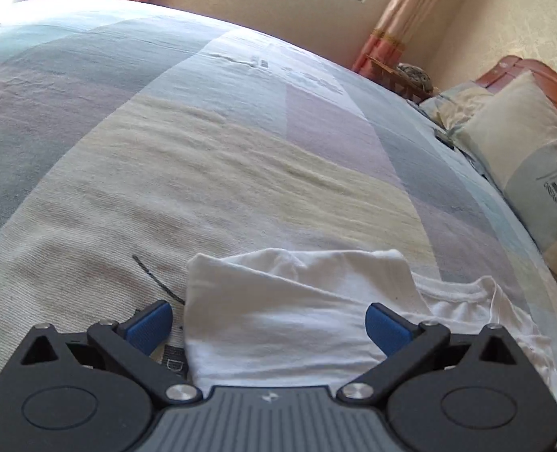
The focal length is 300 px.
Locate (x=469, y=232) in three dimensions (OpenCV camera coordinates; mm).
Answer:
(279, 8, 376)

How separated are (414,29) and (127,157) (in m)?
2.28

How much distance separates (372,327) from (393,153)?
389 mm

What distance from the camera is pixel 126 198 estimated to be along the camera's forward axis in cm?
17.6

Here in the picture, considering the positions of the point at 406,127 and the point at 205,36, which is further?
the point at 406,127

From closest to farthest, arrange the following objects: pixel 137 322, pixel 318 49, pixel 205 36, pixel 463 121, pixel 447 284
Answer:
pixel 137 322, pixel 447 284, pixel 205 36, pixel 463 121, pixel 318 49

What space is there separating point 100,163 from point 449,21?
257.1 centimetres

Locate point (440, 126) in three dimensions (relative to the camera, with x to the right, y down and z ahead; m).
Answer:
(0.707, -0.438, 1.119)

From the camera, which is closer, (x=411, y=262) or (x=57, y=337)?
(x=57, y=337)

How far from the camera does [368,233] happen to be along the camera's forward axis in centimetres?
26.3

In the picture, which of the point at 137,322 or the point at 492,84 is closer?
the point at 137,322

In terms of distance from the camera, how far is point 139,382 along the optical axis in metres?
0.06

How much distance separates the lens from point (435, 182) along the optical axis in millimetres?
454

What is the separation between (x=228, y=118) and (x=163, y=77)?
117 millimetres

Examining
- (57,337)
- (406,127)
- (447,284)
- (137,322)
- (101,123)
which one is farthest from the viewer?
(406,127)

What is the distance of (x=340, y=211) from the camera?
269 millimetres

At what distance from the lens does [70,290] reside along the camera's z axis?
12.0 centimetres

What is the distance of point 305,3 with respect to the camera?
1.70m

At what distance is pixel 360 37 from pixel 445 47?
2.201 ft

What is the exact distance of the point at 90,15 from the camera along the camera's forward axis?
1.624 feet

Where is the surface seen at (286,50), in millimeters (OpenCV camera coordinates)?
(30, -573, 861)

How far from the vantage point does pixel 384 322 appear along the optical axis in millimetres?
125

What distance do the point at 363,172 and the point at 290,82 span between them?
0.27 m
